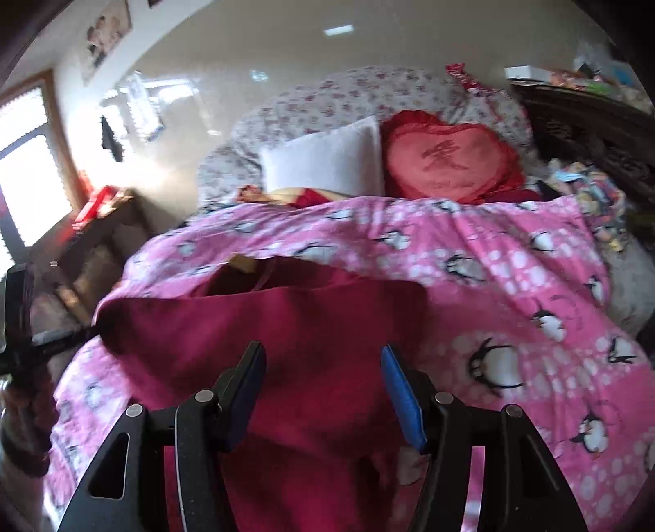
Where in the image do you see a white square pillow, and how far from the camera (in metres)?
(328, 160), 0.652 metres

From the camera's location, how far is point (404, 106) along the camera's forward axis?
2.029ft

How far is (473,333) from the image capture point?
0.601 feet

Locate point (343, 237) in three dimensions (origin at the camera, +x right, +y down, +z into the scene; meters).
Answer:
(0.027, -0.058, 0.330)

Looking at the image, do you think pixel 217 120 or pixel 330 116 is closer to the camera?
pixel 330 116

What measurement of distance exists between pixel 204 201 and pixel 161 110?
0.80 m

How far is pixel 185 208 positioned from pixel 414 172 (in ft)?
4.75

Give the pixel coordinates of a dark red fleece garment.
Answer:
(319, 327)

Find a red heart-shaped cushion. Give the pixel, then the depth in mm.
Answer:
[450,160], 538 mm

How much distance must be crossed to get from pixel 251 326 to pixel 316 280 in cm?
9.4

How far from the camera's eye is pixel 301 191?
0.65 meters

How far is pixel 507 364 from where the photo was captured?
0.16 m

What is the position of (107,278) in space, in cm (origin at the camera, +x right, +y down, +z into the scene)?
(-216.6, -3.7, 184.1)

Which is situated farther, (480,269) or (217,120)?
(217,120)

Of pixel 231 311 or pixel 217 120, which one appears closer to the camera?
pixel 231 311

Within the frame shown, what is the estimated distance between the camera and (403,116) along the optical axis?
2.057ft

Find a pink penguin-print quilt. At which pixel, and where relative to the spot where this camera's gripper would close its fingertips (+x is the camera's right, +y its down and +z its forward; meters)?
[512, 262], offset (0.225, -0.059, 0.109)

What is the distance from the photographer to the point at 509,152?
19.03 inches

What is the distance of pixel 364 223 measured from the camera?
379mm

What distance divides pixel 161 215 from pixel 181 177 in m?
0.40

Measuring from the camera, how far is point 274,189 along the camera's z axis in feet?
2.44
